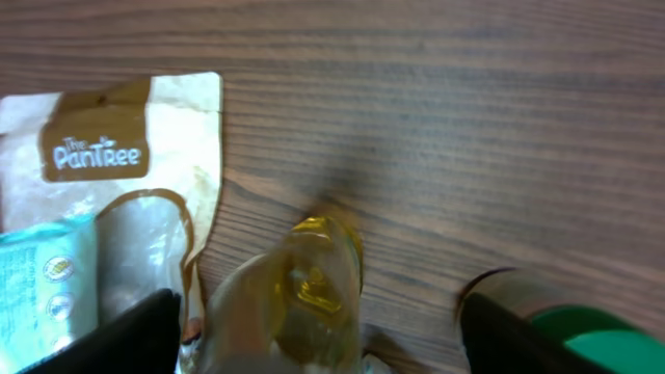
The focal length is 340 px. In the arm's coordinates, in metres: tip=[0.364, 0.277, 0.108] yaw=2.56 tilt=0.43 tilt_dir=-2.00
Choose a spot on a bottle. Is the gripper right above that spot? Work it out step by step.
Bottle: at (572, 328)
Spot straight below the gripper: (341, 247)
Offset right in the picture ≈ 0.087 m
Offset up in the picture ≈ -0.017 m
Picture right, in the arm's axes = (cos(yaw), sin(yaw)) = (cos(2.56), sin(2.56)) = (-0.836, 0.549)
Picture up, in the arm's axes = (-sin(yaw), cos(yaw)) = (-0.549, -0.836)
Move = offset right · picture right + offset up · picture up = 0.087 · (-0.836, 0.549) + (-0.017) · (-0.549, -0.836) = (-0.063, 0.062) m
Goal = tip + move = (0.364, 0.277) + (-0.063, 0.062) = (0.301, 0.339) m
Length of the move = √((-0.063)² + 0.062²) = 0.088 m
Lined up (within 0.02 m)? 0.088 ≥ 0.02, so no
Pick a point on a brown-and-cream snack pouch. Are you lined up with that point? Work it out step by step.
Brown-and-cream snack pouch: at (111, 151)
Spot straight below the gripper: (341, 247)
Offset right in the picture ≈ -0.142 m
Offset up in the picture ≈ 0.054 m
Picture right, in the arm's axes = (cos(yaw), sin(yaw)) = (cos(2.56), sin(2.56)) = (-0.836, 0.549)
Picture up, in the arm's axes = (-sin(yaw), cos(yaw)) = (-0.549, -0.836)
Move = offset right · picture right + offset up · picture up = -0.142 · (-0.836, 0.549) + 0.054 · (-0.549, -0.836) = (0.089, -0.123) m
Goal = tip + move = (0.364, 0.277) + (0.089, -0.123) = (0.453, 0.154) m
Length of the move = √(0.089² + (-0.123)²) = 0.152 m
Lined up (within 0.02 m)? 0.152 ≥ 0.02, so no
